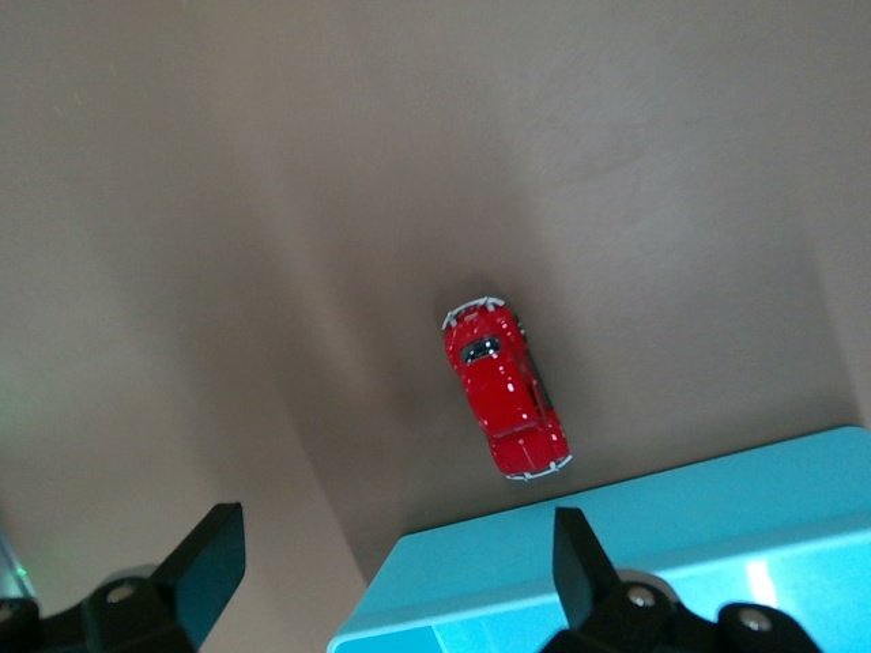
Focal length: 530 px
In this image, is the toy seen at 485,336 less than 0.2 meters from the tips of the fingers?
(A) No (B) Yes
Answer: (B)
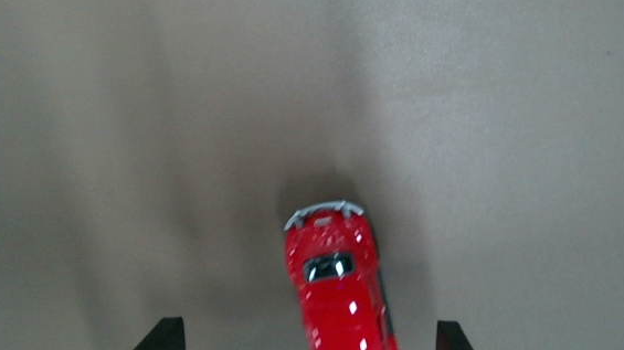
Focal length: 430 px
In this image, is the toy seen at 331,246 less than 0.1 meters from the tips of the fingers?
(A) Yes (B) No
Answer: (A)
